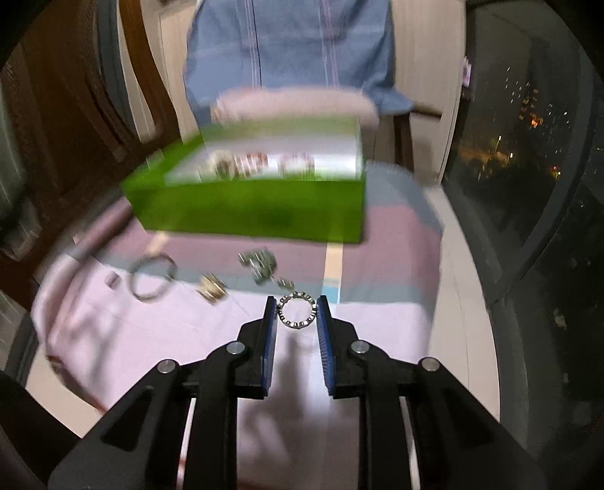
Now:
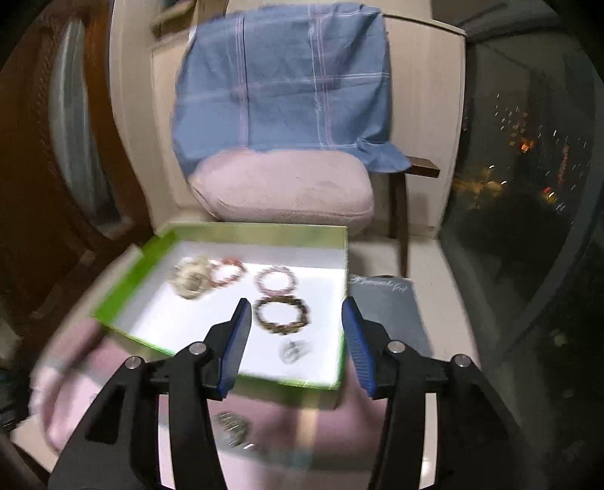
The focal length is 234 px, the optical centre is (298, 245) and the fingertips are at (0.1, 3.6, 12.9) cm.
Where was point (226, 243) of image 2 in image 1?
[248, 141]
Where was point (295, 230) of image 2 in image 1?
[313, 121]
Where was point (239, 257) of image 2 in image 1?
[261, 150]
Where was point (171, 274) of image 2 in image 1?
[200, 165]
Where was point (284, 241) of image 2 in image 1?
[301, 134]
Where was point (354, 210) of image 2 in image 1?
[363, 117]
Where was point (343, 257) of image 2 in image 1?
[356, 144]
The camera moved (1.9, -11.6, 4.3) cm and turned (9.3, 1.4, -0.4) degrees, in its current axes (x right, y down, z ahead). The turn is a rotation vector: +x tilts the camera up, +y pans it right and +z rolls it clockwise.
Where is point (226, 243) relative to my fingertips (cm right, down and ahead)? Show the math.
Same point in image 1: (248, 141)
Lens distortion: too large to triangulate
Depth by eye ≈ 33.8 cm
Right of the camera ≈ -10.8 cm
Down from the camera ≈ -0.3 cm
Offset = (right, down, depth) − fingertips = (-10.8, -0.3, 33.8) − (0.1, 3.6, 12.9) = (-10.9, -3.9, 20.9) cm
Between the fingers? no
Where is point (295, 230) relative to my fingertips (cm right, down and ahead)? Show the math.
Same point in image 1: (313, 121)
Lens distortion: too large to triangulate
Depth by eye ≈ 30.5 cm
Right of the camera = (x − centre x) × depth ÷ focal length = (295 − 298) × 30.5 ÷ 234 = -0.4 cm
Down from the camera = (y − centre y) × depth ÷ focal length = (230 − 245) × 30.5 ÷ 234 = -2.0 cm
Offset = (right, down, depth) − fingertips = (-0.4, -2.0, 30.5) − (0.1, 3.6, 12.9) = (-0.5, -5.6, 17.6) cm
Between the fingers? no
